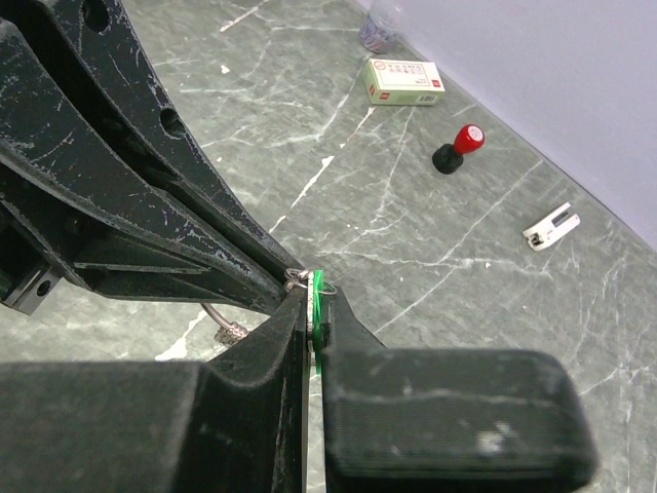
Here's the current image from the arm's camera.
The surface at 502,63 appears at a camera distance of 24.9 in.
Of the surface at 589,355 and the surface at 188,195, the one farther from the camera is the surface at 589,355.
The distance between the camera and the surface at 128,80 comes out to 4.2 in.
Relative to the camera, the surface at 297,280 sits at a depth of 5.6 in.
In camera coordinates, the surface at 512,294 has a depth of 21.9 in.
